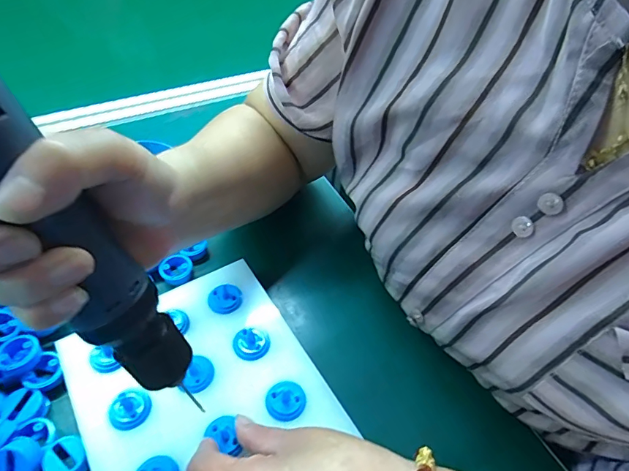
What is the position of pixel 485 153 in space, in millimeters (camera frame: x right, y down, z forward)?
(89, -43, 223)

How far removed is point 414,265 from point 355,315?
0.101 m

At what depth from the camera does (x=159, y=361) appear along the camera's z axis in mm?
211

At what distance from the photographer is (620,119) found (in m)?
0.181

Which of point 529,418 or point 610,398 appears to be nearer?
point 610,398

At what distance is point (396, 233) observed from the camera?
283 mm

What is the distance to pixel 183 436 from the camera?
0.885 ft

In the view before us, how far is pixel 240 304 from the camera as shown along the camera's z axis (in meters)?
0.333

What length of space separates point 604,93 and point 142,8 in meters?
1.656

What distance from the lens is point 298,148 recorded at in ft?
1.217

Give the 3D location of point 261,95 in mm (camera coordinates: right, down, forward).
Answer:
(-47, -124, 378)

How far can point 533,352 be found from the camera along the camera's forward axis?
8.92 inches

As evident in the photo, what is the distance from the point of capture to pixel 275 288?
0.371 m

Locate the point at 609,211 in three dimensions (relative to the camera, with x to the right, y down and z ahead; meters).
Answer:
(0.132, -0.011, 0.191)

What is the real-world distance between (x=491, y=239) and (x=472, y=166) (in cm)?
4.2

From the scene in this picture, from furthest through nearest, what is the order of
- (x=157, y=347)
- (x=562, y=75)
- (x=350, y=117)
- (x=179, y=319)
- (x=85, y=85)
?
(x=85, y=85), (x=179, y=319), (x=350, y=117), (x=157, y=347), (x=562, y=75)

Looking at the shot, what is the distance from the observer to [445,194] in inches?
9.64

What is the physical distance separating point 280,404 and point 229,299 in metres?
0.090

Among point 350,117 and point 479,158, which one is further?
point 350,117

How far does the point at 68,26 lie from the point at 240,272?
1.386 meters

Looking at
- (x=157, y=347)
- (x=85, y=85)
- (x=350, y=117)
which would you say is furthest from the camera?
(x=85, y=85)

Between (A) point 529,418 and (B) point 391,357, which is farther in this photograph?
(B) point 391,357

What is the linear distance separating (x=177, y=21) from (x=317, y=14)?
1.603 m
